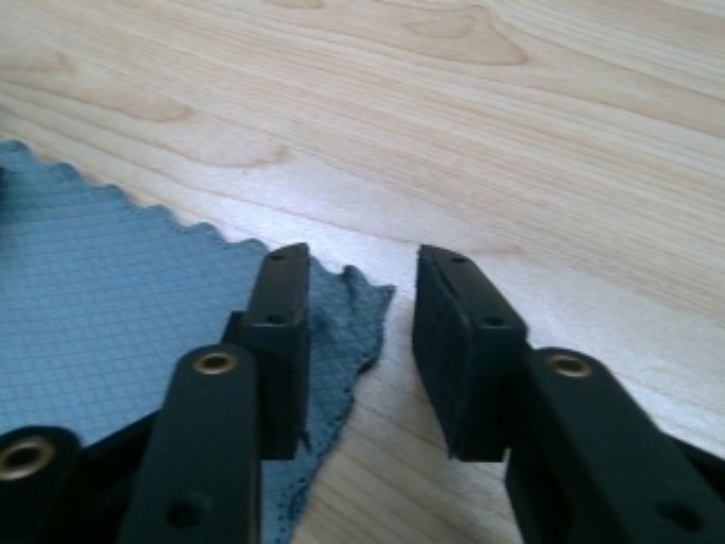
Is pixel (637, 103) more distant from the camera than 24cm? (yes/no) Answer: no
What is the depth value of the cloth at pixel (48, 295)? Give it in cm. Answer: Its depth is about 11.5cm.
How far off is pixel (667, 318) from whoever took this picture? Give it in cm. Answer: Depth: 11.5cm.
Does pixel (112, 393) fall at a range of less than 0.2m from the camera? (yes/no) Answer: yes
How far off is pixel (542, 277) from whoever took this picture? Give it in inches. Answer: Its depth is about 4.7in.
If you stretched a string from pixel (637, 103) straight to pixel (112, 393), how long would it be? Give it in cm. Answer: I get 15.5cm.
